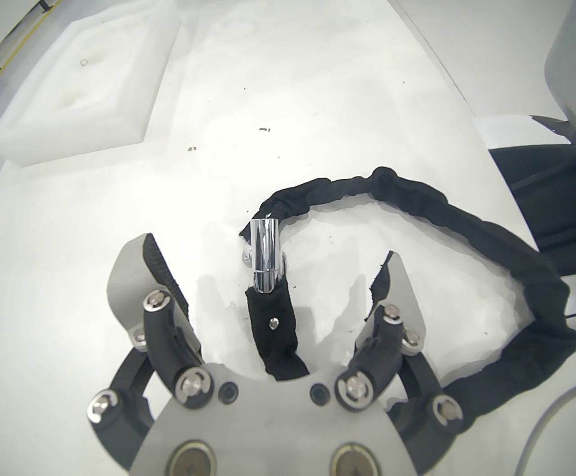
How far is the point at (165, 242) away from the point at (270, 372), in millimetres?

The distance is about 139 mm.

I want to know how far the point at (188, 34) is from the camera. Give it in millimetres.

The depth is 328 mm.

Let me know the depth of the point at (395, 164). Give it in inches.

I'd say 7.7 in.

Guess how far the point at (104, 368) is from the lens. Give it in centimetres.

Approximately 15.9 cm.

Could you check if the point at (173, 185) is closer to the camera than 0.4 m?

yes

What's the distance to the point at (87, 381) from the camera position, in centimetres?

About 15.7 cm from the camera.

